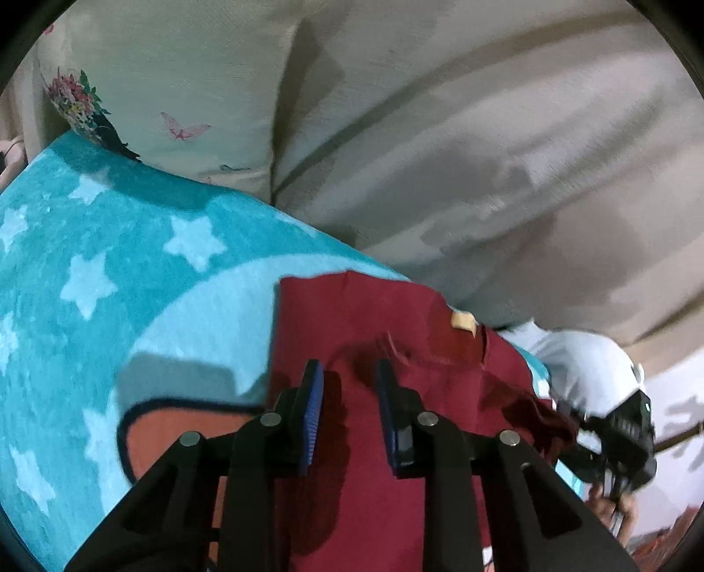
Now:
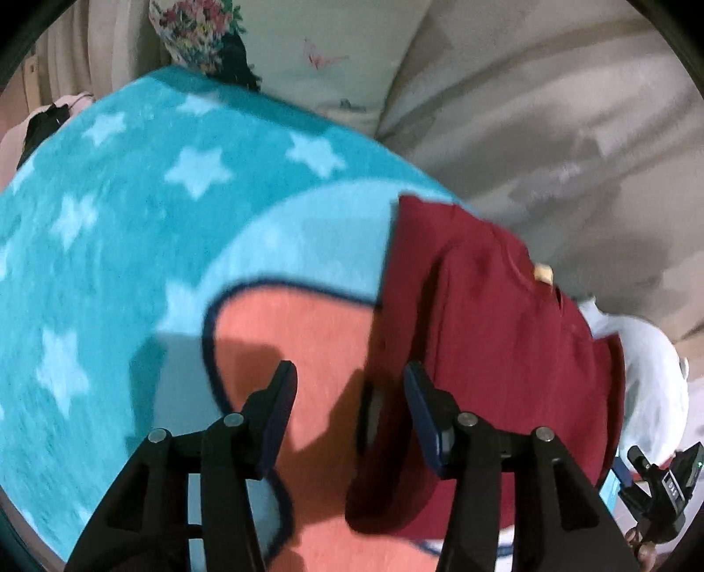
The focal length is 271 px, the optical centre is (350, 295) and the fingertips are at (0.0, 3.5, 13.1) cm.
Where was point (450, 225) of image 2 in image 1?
[343, 296]
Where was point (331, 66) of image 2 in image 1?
[197, 136]
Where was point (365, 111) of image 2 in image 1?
[250, 169]
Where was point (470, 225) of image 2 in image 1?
[369, 288]
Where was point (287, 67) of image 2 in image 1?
[157, 142]
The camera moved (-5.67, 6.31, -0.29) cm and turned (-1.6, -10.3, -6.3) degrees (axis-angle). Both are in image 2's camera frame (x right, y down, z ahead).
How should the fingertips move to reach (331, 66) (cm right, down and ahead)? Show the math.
Match in image 1: (197, 136)
Lens distortion: too large to triangulate
Depth by eye ≈ 17.5 cm
Right of the camera ≈ -1.7 cm
Down from the camera ≈ -20.2 cm
Offset = (right, down, depth) - fingertips = (-1.7, -20.2, 17.5) - (0.0, 3.5, 13.1) = (-1.7, -23.7, 4.4) cm
Between the fingers? no
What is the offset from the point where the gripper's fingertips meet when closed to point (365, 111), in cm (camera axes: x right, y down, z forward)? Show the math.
Match in image 1: (250, 169)
Lens distortion: too large to triangulate
Depth by eye ≈ 24.7 cm
Right of the camera ≈ 1.6 cm
Down from the camera ≈ -20.3 cm
Offset = (right, down, depth) - fingertips = (1.6, -20.3, 24.7) - (0.0, 3.5, 13.1) = (1.6, -23.8, 11.6) cm
Between the fingers? no
